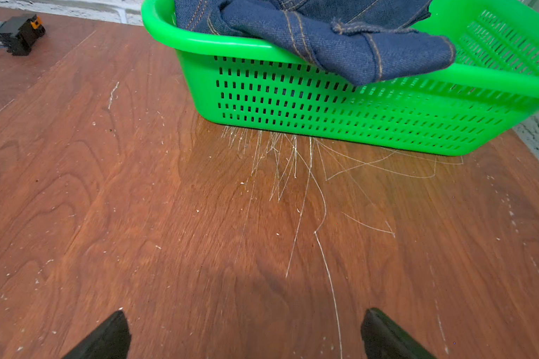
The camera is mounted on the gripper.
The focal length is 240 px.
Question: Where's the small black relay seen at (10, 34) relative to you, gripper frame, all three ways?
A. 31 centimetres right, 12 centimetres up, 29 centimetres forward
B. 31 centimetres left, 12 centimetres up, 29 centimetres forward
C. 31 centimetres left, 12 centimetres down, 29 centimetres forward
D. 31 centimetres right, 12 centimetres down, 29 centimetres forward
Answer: B

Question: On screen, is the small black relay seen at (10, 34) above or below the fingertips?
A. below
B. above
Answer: B

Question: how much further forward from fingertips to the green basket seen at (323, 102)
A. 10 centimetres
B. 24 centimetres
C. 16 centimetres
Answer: C

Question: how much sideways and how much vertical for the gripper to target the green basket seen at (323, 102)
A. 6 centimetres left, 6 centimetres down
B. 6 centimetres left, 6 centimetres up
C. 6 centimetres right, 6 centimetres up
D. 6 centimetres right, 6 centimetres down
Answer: C

